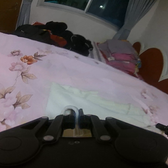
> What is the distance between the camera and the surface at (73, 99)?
I'd estimate 253 mm.
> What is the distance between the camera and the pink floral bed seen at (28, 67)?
I'd estimate 258 mm.
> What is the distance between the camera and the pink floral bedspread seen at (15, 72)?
I'd estimate 226 mm.
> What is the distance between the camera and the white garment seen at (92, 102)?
I'd estimate 277 mm.
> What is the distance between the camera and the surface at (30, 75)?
I'd estimate 245 mm.
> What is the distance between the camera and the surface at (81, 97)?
I'd estimate 271 mm.
